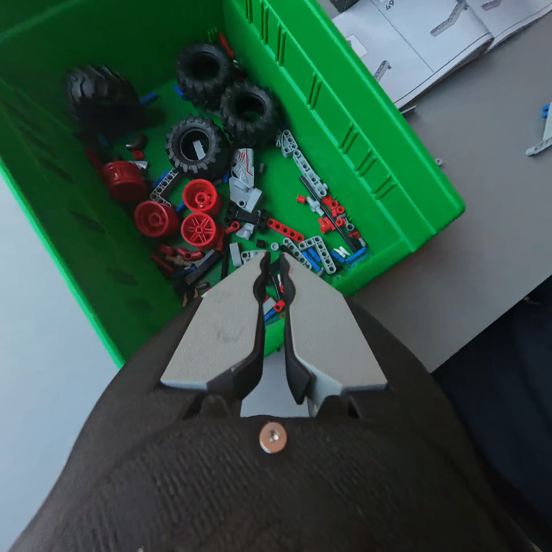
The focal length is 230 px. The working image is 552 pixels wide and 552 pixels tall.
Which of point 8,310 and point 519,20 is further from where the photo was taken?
point 519,20

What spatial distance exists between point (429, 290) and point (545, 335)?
0.570ft

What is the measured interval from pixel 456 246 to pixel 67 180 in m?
0.352

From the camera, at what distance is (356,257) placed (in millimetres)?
231

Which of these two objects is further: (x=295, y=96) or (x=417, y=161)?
(x=295, y=96)

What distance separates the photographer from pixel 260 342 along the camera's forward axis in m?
0.077

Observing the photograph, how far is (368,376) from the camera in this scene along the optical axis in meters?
0.066

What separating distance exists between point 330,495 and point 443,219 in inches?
6.51

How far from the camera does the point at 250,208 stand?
0.217 meters

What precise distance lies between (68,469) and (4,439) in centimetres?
27.2

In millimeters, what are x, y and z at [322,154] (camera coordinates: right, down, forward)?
(43, -111, 212)

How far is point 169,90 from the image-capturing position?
241 millimetres

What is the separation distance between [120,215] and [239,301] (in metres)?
0.189

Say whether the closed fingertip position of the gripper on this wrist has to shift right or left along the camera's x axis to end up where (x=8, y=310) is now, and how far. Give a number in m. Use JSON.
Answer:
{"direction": "left", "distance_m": 0.249}

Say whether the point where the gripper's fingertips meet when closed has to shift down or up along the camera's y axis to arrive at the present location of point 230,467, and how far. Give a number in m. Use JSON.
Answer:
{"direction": "down", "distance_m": 0.053}

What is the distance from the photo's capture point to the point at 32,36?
167 millimetres

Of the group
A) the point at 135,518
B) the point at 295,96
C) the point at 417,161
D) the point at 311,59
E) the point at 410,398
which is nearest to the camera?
the point at 135,518

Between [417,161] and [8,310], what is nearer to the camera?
[417,161]

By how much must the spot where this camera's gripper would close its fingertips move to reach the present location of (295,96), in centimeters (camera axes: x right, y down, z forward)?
(1.7, -13.9, 4.6)

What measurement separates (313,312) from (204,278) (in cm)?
16.1

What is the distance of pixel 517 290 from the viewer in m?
0.242

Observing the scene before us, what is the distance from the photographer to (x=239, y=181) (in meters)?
0.226

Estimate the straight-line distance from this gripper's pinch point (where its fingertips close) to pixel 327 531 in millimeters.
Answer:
128

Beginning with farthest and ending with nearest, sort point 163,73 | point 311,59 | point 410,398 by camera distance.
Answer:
point 163,73 → point 311,59 → point 410,398

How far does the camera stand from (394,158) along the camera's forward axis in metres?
0.156

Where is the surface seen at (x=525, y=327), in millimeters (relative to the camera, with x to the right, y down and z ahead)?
(317, 65, 294)

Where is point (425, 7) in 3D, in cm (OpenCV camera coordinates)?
(15.6, -28.1, 24.2)
